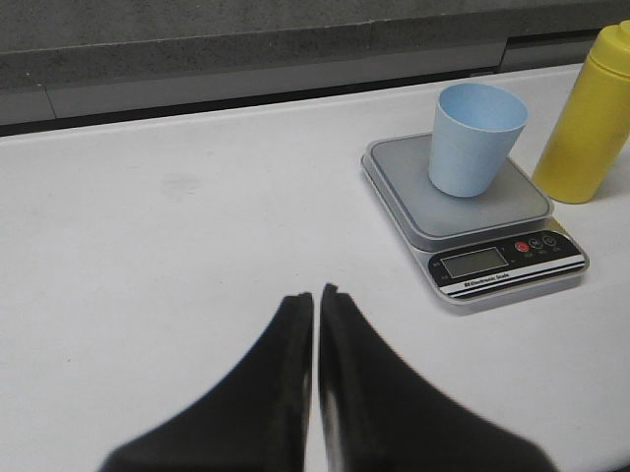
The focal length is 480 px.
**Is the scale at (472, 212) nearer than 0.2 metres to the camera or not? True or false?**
false

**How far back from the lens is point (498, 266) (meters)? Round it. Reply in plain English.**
Point (498, 266) sits about 0.41 metres away.

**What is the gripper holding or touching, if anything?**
The gripper doesn't appear to be holding or touching anything.

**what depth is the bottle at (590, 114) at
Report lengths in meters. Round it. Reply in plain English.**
0.46 metres from the camera.

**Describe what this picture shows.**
A dark gripper reaches over a white table where a light blue cup sits on a grey electronic scale, with a yellow container beside it.

